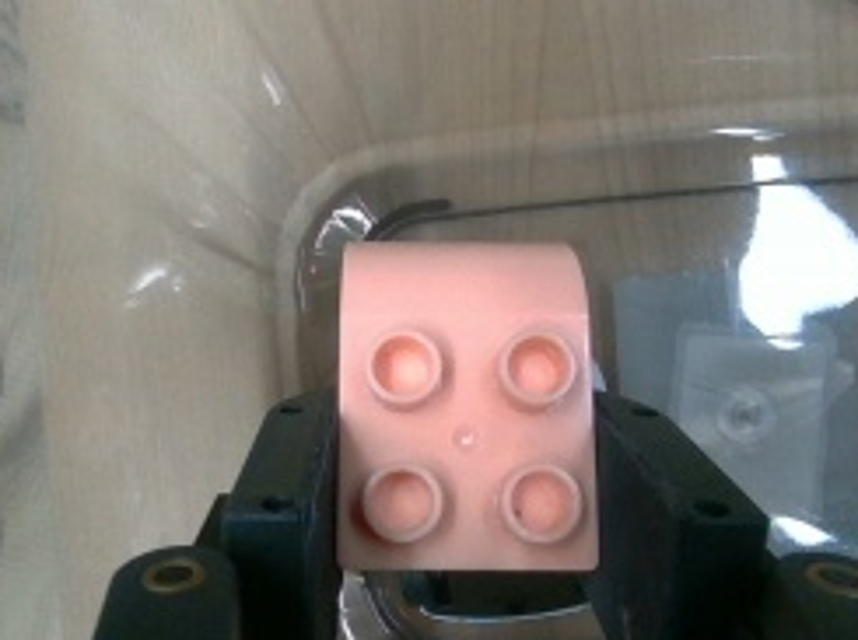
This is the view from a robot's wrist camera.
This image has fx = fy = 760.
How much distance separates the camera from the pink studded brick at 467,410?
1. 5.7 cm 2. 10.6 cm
2. 10.6 cm
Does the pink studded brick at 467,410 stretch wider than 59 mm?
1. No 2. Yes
1. No
